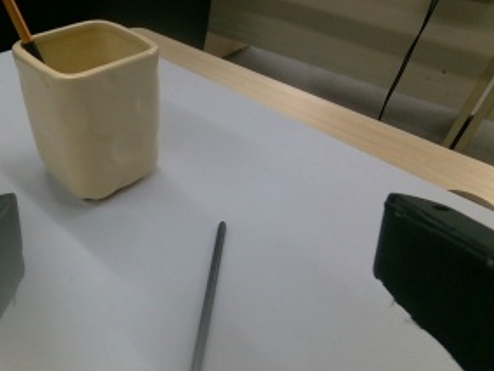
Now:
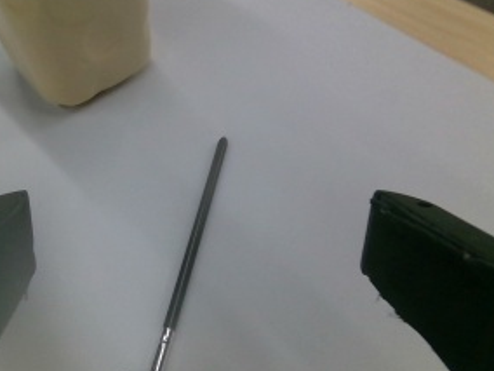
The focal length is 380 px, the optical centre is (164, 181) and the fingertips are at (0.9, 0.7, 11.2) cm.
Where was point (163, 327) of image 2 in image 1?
out of view
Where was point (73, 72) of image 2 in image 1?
[101, 171]
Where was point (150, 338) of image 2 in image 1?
out of view
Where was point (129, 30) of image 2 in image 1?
[146, 141]
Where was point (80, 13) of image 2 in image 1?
[114, 126]
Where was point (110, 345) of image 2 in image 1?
out of view
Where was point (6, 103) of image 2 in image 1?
[37, 198]
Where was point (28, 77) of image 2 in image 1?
[60, 177]
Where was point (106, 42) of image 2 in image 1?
[129, 149]
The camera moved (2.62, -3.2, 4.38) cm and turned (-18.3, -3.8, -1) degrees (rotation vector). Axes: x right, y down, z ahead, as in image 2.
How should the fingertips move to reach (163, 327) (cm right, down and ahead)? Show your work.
Same point in image 1: out of view, so can't triangulate
Depth ≈ 17.4 cm
Right of the camera = (x − centre x) × depth ÷ focal length = (163 − 164) × 17.4 ÷ 380 = 0.0 cm
Down from the camera = (y − centre y) × depth ÷ focal length = (327 − 181) × 17.4 ÷ 380 = 6.7 cm
Offset = (right, down, depth) − fingertips = (0.0, 6.7, 17.4) − (0.9, 0.7, 11.2) = (-0.9, 6.0, 6.2) cm
If I closed now, would that point be between the fingertips? no
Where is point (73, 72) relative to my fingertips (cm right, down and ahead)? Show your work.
Same point in image 1: (101, 171)
Lens distortion: small
Corrected for the turn = (101, 171) rotated by (18.3, 3.8, 1) degrees = (125, 44)
Disparity in x = 125 − 73 = 52 px
Pixels from centre = 125 − 164 = -39 px
Depth = (focal length × move right − pixels from centre × move ahead) ÷ disparity = (380 × 2.62 − (-39) × 4.38) ÷ 52 = (995.6 − (-170.82)) ÷ 52 = 1166.42 ÷ 52 = 22.4 cm
Right of the camera = (x − centre x) × depth ÷ focal length = (73 − 164) × 22.4 ÷ 380 = -5.4 cm
Down from the camera = (y − centre y) × depth ÷ focal length = (72 − 181) × 22.4 ÷ 380 = -6.4 cm
Offset = (right, down, depth) − fingertips = (-5.4, -6.4, 22.4) − (0.9, 0.7, 11.2) = (-6.3, -7.1, 11.2) cm
If I closed now, would that point be between the fingertips? no
